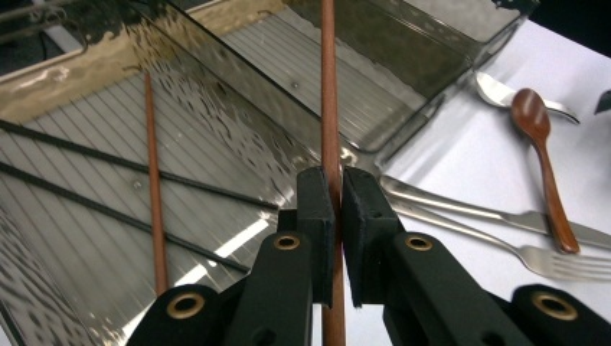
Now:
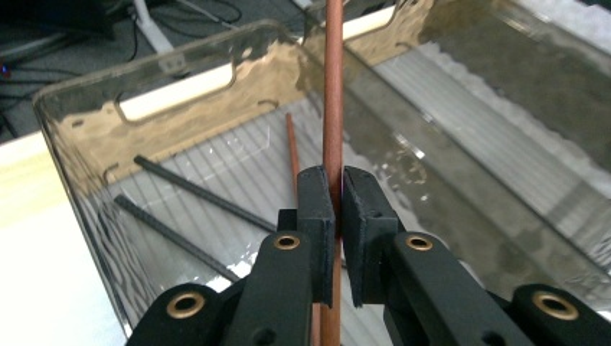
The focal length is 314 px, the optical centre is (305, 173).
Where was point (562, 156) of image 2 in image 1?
[390, 87]
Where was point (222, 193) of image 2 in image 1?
[84, 143]
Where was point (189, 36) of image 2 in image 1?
hidden
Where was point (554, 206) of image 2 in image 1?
[378, 125]
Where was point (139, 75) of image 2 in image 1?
out of view
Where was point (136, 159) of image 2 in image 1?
out of view
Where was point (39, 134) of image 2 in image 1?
out of view
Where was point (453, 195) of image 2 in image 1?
[246, 103]
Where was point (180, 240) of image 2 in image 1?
[41, 182]
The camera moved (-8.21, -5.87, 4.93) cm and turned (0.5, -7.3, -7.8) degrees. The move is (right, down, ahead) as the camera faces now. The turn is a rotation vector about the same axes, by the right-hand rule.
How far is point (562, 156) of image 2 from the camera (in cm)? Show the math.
In image 1: (390, 87)
Lens distortion: small
Without the rotation = (390, 87) rotated by (-0.5, 7.3, 7.8) degrees = (446, 102)
Shift in x = 446 - 562 = -116 px
Pixels from centre = 446 - 305 = 141 px
Depth = (focal length * move right - pixels from centre * move ahead) / shift = (314 * (-8.21) - 141 * 4.93) / (-116) = (-2577.94 - 695.13) / (-116) = -3273.07 / (-116) = 28.2 cm
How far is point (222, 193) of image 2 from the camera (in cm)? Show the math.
In image 1: (84, 143)
Lens distortion: small
Without the rotation = (84, 143) rotated by (-0.5, 7.3, 7.8) degrees = (145, 123)
Shift in x = 145 - 222 = -77 px
Pixels from centre = 145 - 305 = -160 px
Depth = (focal length * move right - pixels from centre * move ahead) / shift = (314 * (-8.21) - (-160) * 4.93) / (-77) = (-2577.94 - (-788.8)) / (-77) = -1789.14 / (-77) = 23.2 cm
